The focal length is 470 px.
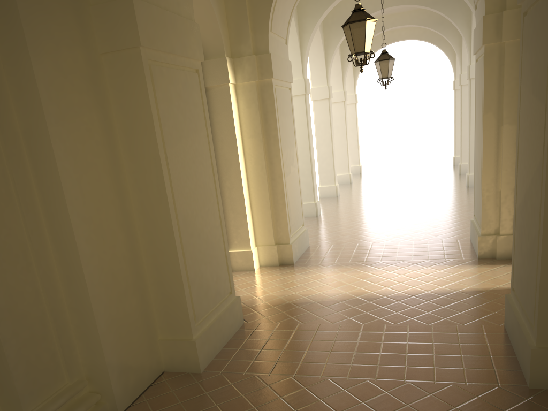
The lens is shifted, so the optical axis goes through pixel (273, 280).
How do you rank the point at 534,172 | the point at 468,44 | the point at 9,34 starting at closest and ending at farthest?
the point at 9,34 < the point at 534,172 < the point at 468,44

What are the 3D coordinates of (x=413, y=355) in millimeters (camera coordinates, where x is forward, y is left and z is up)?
(5421, -1619, -865)

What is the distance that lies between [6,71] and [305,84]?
35.2 ft

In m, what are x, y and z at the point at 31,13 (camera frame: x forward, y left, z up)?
(3.89, 2.01, 2.22)

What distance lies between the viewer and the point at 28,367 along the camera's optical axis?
420 cm

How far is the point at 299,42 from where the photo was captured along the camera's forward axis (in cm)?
1311

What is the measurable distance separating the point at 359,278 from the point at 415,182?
40.6 ft

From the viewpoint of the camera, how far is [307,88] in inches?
532

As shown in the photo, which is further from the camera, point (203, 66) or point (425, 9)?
point (425, 9)

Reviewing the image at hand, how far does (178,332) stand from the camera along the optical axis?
5.56m

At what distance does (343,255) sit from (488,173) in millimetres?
3140

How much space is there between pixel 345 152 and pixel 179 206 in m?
17.2

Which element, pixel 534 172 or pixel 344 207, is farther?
pixel 344 207

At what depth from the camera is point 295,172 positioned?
10084 millimetres

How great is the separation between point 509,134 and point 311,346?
5.07 meters

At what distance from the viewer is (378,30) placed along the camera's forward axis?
19264mm

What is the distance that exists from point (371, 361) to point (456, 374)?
36.6 inches

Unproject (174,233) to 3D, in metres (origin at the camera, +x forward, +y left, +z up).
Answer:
(5.16, 1.09, 0.52)

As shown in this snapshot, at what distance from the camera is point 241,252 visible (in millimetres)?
9483

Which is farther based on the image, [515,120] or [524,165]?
[515,120]

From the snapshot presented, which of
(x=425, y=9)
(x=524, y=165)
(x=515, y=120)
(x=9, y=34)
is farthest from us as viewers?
(x=425, y=9)

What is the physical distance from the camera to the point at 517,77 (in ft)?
24.6

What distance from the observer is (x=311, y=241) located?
11470 millimetres
